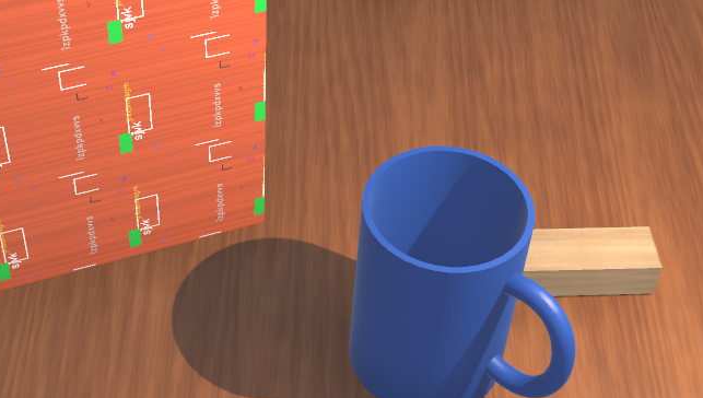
How far away does the surface at [264, 3] sit from the point where this was shot?
22.4 inches
How far into the scene is the mug at [441, 312], counting from the camera?
21.4 inches
Need depth of the block at [594, 260] from the camera.
25.1 inches
Camera-to-surface at [237, 378] range?
23.8 inches
